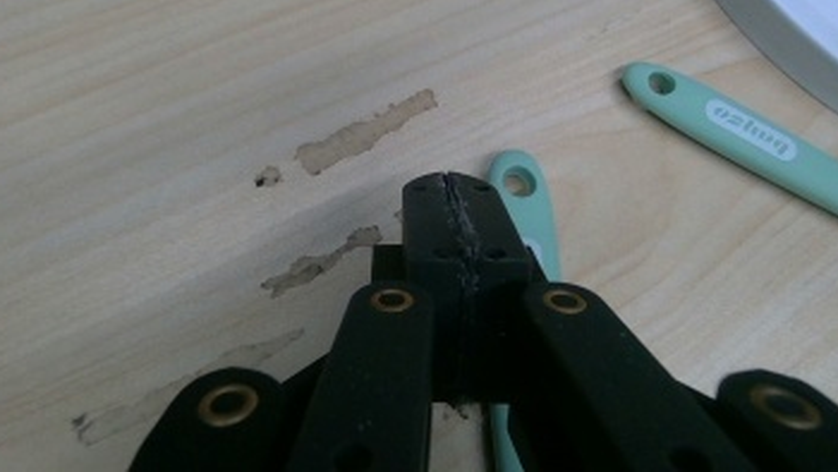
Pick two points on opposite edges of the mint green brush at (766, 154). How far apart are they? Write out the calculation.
Real size ≈ 1.4 cm
Opposite edges: (757, 173), (782, 127)
Size in pixels = sqrt((782 - 757)^2 + (173 - 127)^2) = 52 px
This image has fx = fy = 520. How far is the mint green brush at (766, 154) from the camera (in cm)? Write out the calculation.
Distance = focal length * real size / size in pixels = 520 * 1.4 / 52 = 14.0 cm
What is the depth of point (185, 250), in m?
0.12
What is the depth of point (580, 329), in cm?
6.6
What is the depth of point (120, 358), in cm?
10.9
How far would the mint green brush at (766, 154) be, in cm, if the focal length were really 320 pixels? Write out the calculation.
Distance = focal length * real size / size in pixels = 320 * 1.4 / 52 = 8.6 cm
